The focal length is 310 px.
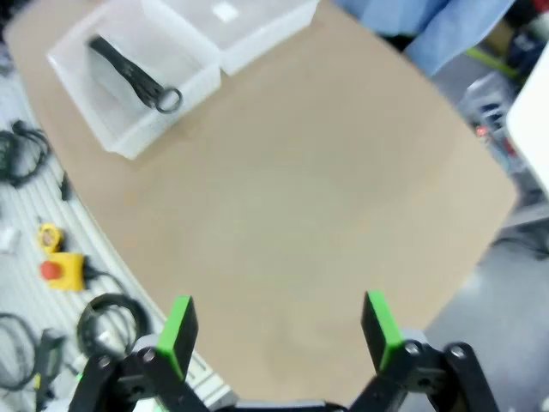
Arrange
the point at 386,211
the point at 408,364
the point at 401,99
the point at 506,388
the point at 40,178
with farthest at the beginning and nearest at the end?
the point at 506,388 > the point at 40,178 > the point at 401,99 > the point at 386,211 > the point at 408,364

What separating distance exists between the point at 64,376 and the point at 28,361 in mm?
132

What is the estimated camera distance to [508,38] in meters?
1.366

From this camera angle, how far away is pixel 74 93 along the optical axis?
0.417 m

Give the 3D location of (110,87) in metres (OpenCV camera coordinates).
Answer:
(-0.301, -0.227, 0.484)

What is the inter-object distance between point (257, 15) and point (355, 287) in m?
0.509

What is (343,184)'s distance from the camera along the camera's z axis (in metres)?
0.458

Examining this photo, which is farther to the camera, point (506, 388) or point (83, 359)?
point (506, 388)

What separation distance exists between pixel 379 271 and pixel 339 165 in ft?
0.559

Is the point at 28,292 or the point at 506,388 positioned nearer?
the point at 28,292

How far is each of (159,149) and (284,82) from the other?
230 millimetres

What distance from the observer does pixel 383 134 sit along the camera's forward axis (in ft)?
1.553

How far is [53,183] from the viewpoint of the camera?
1.951ft

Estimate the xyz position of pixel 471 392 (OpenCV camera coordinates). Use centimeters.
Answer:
(5.9, 5.4, 6.9)

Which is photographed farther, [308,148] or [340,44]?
[340,44]

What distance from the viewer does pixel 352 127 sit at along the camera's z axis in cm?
47.4

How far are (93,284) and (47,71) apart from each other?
47.1 cm

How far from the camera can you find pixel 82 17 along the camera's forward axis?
0.519m

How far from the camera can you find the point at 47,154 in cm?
60.5

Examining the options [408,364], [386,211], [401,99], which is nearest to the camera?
[408,364]

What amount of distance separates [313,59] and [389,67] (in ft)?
0.457

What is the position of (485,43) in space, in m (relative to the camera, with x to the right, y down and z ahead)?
(1.460, -1.172, 1.576)

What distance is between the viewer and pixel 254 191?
455 mm
